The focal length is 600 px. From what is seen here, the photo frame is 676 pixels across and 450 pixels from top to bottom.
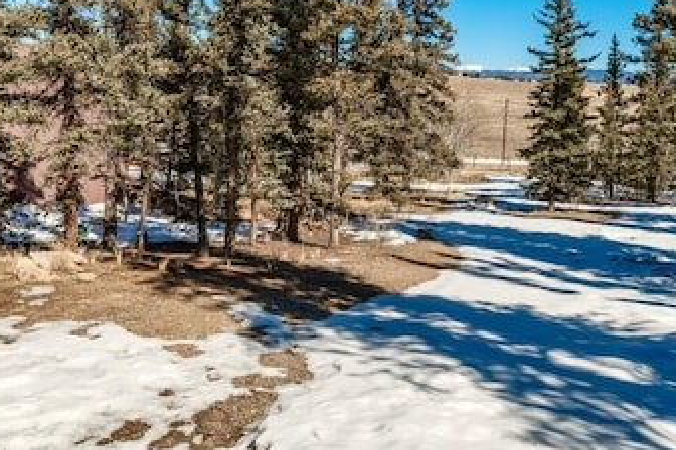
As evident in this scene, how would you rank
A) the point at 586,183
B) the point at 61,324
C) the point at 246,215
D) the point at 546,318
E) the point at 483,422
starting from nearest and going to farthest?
the point at 483,422 < the point at 61,324 < the point at 546,318 < the point at 246,215 < the point at 586,183

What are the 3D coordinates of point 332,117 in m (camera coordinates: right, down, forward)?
(-0.22, -3.32, 18.43)

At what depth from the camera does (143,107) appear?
14.1 m

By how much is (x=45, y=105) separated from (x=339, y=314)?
8997mm

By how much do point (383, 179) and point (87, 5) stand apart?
15.6 m

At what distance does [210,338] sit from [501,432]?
457 centimetres

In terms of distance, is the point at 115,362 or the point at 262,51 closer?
the point at 115,362

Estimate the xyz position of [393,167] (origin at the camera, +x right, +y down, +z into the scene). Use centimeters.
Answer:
(236, -267, 2799)

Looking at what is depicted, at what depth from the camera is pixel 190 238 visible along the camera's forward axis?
20464 mm

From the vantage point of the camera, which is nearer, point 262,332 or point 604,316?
point 262,332

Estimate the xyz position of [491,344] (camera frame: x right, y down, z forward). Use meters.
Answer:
(2.13, 1.68, 9.35)

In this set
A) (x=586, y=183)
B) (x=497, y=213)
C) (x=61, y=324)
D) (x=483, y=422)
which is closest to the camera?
(x=483, y=422)

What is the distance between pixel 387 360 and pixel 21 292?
712 cm

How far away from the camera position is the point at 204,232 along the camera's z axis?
642 inches

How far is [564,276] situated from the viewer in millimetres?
16958

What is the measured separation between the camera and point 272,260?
1618 cm

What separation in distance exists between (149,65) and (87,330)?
7842 mm

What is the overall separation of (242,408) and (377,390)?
60.4 inches

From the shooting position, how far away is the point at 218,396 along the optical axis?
6.86 m

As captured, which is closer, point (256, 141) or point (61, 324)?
point (61, 324)

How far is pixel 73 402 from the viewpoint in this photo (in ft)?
20.4

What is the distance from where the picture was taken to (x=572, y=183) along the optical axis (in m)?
40.1

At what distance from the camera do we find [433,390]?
23.3ft
